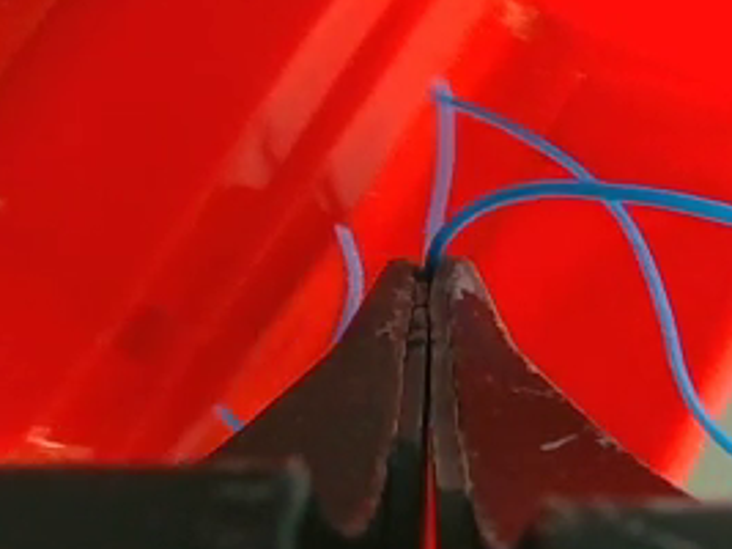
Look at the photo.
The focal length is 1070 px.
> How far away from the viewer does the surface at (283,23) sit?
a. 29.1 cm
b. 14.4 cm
b
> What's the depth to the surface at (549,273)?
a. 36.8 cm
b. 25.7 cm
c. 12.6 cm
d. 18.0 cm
b
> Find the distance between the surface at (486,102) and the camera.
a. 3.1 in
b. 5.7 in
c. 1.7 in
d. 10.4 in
d
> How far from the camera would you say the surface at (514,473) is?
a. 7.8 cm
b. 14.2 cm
a
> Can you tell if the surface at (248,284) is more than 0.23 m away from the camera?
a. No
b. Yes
a
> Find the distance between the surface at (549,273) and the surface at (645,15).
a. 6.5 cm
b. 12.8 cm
a
